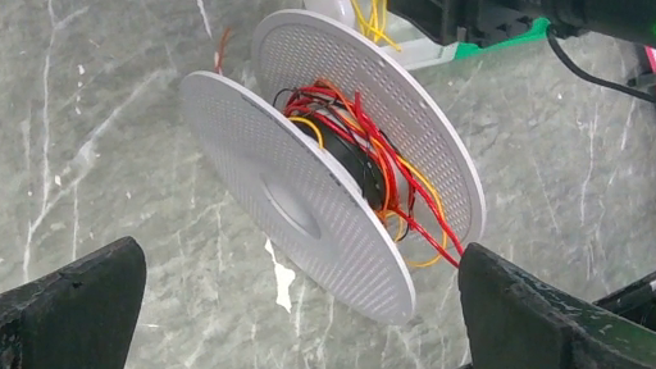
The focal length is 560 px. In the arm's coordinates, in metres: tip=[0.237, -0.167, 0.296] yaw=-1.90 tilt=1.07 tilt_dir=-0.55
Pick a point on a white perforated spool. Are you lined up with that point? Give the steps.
White perforated spool: pixel (291, 186)
Spot straight below the gripper: (168, 255)
Gap right in the image: about 0.049 m
Gap up in the image: about 0.038 m
Image right, in the arm's axes = (cos(yaw), sin(yaw)) = (cos(-1.90), sin(-1.90)) = (-0.323, -0.946)
Image up, in the arm's axes = (-sin(yaw), cos(yaw)) = (0.946, -0.323)
Move = gap right * image right + gap up * image up = 0.049 * (-0.323, -0.946) + 0.038 * (0.946, -0.323) = (0.020, -0.059) m
New position = tip + move = (0.237, -0.167) + (0.020, -0.059) = (0.257, -0.226) m
Length of the move = sqrt(0.020^2 + (-0.059)^2) = 0.062 m
Lined up (within 0.02 m)? 0.062 >= 0.02, so no
